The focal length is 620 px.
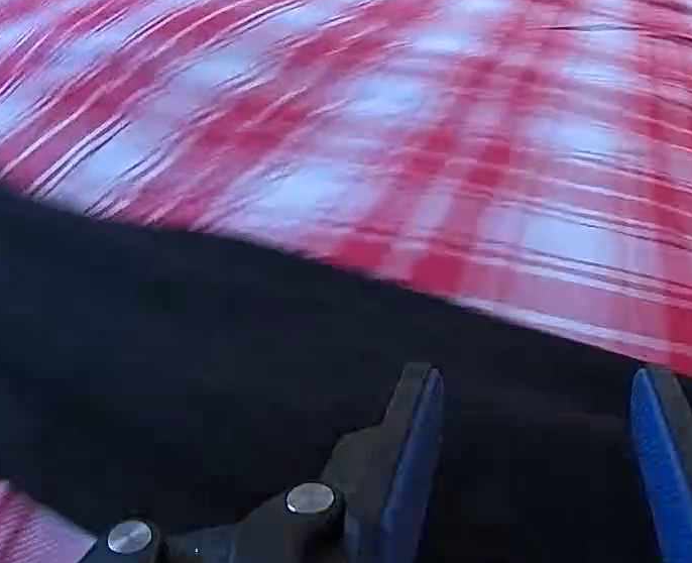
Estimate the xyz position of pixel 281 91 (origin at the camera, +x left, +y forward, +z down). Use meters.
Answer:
(0.060, 0.516, -0.159)

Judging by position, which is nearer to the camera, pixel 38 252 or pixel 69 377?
pixel 69 377

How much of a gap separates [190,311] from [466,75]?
0.38 meters

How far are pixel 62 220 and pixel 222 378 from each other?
0.17m

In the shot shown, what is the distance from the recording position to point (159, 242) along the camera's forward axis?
13.08 inches

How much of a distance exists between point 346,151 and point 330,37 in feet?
0.77

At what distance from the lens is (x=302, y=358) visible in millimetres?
264

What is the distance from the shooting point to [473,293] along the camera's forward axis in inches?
11.60

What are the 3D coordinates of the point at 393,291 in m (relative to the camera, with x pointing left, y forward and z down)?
(-0.022, 0.280, 0.004)

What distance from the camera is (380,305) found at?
0.28 meters

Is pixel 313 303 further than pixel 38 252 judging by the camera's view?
No

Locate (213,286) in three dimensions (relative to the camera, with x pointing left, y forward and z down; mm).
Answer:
(66, 304, 3)

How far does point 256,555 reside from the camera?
0.07 metres

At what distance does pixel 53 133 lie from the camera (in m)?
0.47

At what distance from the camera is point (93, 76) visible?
0.54 metres

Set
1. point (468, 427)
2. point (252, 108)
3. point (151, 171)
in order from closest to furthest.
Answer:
point (468, 427) → point (151, 171) → point (252, 108)

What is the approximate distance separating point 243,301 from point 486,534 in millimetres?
157

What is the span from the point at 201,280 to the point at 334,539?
24.3 centimetres

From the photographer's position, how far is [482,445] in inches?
8.26

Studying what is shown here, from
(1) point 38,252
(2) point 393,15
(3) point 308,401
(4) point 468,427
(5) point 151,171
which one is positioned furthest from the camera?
(2) point 393,15

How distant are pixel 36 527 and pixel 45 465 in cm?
2.7

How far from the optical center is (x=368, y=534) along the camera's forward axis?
7.8cm

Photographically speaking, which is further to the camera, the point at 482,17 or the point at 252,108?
the point at 482,17
